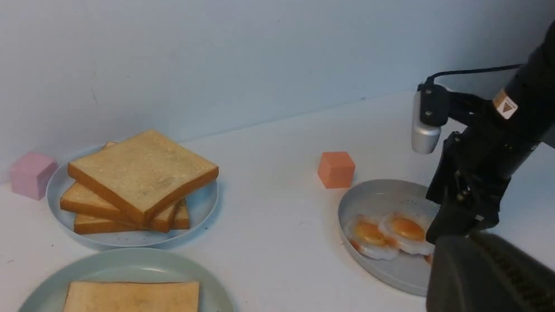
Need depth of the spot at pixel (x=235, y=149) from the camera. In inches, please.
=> 28.1
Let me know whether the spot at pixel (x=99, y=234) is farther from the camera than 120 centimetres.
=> No.
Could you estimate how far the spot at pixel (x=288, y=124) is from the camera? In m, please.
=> 0.797
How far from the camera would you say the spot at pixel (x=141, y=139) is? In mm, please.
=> 611
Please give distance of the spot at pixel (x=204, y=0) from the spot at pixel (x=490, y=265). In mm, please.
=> 558
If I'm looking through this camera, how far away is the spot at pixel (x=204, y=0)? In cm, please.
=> 60.2
